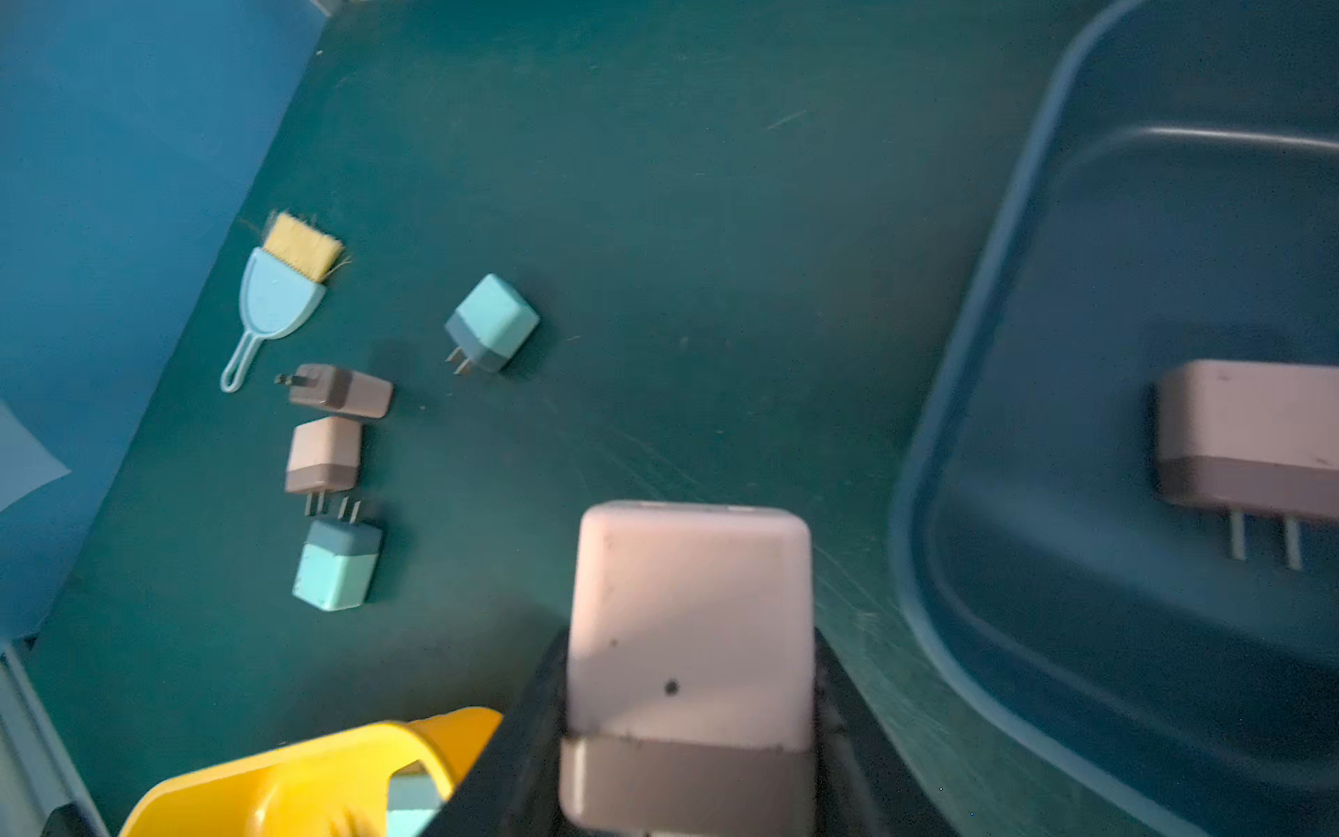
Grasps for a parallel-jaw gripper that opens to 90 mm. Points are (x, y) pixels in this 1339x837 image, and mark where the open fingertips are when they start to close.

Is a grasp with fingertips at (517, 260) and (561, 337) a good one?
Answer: No

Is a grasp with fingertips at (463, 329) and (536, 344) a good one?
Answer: Yes

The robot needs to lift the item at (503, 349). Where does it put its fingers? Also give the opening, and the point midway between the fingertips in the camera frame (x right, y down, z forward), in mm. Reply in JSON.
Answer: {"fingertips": [[471, 370], [536, 288]], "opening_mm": 67, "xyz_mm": [-110, -43, 315]}

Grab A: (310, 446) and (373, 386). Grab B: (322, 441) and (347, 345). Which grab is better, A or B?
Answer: B

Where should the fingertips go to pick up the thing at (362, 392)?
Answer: [[321, 426], [344, 355]]

